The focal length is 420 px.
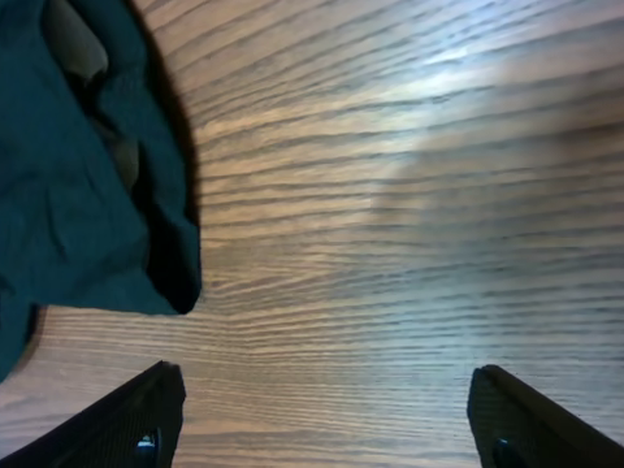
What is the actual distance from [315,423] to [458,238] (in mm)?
129

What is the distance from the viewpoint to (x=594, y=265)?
0.448ft

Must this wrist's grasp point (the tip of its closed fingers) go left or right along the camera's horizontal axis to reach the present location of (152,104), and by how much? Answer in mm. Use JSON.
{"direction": "left", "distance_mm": 69}

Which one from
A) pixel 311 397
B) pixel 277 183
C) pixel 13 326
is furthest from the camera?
pixel 13 326

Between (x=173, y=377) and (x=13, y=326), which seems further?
(x=13, y=326)

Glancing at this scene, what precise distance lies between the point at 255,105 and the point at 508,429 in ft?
0.461

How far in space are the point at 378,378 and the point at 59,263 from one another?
0.175 metres

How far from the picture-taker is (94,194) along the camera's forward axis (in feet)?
0.663

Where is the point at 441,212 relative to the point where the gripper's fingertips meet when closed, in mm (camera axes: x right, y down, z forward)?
(44, -42, 57)

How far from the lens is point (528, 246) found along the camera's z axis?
5.64 inches

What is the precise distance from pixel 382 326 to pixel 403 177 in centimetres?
6.6

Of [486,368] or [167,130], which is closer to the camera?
[486,368]

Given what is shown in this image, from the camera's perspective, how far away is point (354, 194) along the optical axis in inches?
6.47

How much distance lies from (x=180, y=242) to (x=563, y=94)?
0.168m

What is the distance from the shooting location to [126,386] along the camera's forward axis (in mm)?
79

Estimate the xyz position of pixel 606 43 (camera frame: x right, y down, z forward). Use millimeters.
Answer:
(83, -54, 115)

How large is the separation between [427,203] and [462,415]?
9.6cm

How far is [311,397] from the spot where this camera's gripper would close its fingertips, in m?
0.129

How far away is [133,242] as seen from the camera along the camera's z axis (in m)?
0.201

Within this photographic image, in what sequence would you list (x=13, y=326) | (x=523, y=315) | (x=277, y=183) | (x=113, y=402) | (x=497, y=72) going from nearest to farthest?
(x=113, y=402)
(x=497, y=72)
(x=523, y=315)
(x=277, y=183)
(x=13, y=326)

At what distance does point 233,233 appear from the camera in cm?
19.7

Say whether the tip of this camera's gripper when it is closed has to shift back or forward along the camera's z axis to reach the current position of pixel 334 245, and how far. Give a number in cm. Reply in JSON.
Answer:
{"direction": "forward", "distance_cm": 8.1}

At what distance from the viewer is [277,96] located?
0.537ft

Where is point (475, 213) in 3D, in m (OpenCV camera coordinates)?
(0.058, -0.007, 0.147)

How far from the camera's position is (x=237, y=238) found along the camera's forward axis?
0.198 metres

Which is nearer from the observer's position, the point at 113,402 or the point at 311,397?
the point at 113,402

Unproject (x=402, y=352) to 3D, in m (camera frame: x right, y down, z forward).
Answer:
(0.039, 0.051, 0.181)
